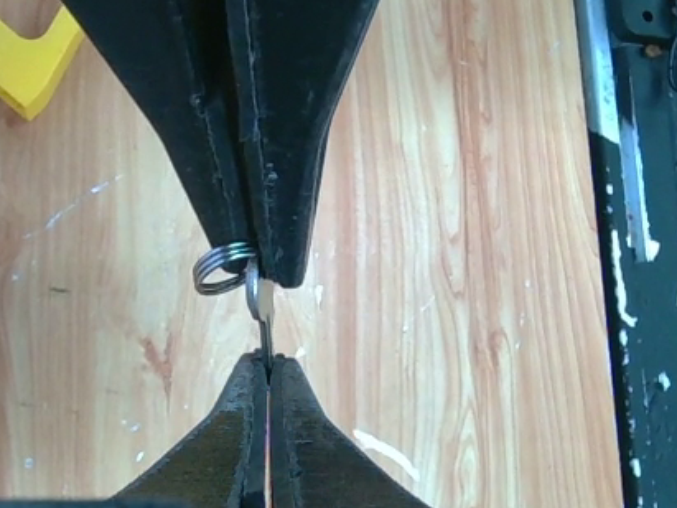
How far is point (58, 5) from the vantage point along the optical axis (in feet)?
0.94

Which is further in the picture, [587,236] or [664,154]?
[664,154]

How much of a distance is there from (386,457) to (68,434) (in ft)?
0.41

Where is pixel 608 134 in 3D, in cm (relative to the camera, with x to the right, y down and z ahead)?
(13.0, -5.8, 36.1)

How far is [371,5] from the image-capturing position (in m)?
0.08

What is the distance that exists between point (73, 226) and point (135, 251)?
26mm

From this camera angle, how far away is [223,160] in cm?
9.8

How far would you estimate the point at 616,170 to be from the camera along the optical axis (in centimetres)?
35.8

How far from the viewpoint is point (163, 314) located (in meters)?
0.28

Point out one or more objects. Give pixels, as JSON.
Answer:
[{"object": "key ring", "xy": [226, 268]}, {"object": "small key", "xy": [264, 310]}]

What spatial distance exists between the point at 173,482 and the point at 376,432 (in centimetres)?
22.0

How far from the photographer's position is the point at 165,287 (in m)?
0.28

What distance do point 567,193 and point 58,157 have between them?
0.749 feet

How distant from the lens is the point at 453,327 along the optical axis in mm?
313

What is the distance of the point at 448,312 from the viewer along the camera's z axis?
1.030ft

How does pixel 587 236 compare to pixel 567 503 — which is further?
pixel 587 236

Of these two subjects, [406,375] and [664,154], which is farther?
[664,154]

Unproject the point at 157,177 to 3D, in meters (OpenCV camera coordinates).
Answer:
(-0.074, -0.031, 0.285)
